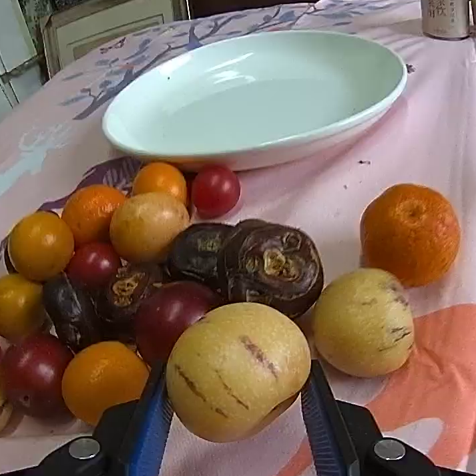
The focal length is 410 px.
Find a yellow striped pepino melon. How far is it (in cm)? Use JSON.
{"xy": [237, 371], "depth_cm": 9.3}
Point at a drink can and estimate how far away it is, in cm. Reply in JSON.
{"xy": [444, 4], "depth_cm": 38.0}
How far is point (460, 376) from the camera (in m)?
0.141
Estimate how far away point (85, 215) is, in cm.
22.1
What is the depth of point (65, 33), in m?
1.305
